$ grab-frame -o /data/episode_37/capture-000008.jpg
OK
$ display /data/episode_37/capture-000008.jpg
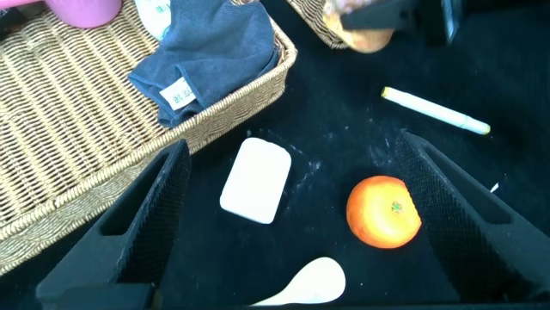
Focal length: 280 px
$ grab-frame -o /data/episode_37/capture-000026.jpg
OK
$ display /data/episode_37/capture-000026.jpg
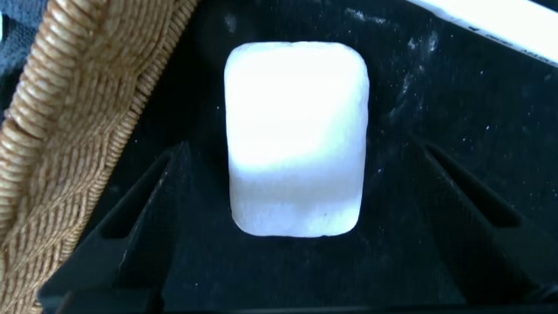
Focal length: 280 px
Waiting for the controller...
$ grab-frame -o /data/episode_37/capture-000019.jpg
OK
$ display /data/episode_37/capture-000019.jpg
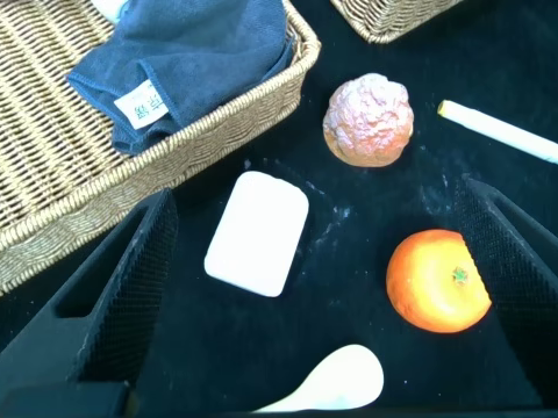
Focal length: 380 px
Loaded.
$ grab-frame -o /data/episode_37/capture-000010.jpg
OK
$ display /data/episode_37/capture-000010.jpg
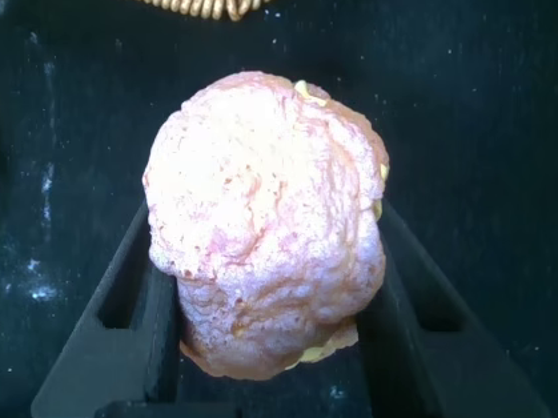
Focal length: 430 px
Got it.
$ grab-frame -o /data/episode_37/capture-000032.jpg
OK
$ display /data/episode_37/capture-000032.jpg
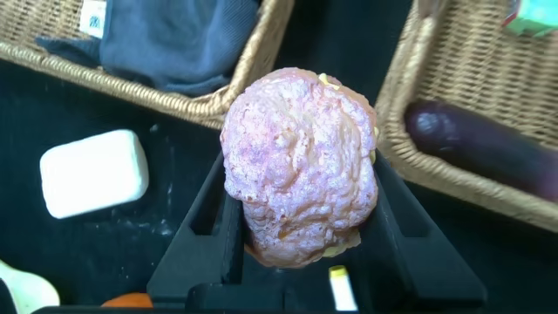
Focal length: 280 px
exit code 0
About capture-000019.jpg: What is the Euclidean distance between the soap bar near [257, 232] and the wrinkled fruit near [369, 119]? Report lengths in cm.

11.9

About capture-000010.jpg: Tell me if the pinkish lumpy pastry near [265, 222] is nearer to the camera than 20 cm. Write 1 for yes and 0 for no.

1

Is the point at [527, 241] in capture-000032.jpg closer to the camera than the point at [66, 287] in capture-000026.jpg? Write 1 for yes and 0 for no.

0

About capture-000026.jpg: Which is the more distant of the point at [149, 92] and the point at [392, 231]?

point at [392, 231]

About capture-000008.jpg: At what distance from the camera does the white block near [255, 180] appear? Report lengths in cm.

29.4

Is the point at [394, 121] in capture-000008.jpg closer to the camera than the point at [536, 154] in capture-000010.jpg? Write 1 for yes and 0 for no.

0

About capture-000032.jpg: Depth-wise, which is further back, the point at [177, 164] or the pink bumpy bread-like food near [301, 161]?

point at [177, 164]

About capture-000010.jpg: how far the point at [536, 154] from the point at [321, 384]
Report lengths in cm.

9.6

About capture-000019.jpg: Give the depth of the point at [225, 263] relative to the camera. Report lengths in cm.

26.4

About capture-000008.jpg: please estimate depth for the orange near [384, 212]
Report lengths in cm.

27.0

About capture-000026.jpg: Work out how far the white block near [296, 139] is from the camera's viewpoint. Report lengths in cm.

11.6

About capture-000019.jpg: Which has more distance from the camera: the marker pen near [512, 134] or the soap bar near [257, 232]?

marker pen

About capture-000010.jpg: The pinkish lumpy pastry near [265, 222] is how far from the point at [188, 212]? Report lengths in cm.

1.7

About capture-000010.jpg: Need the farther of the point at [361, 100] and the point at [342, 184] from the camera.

point at [361, 100]

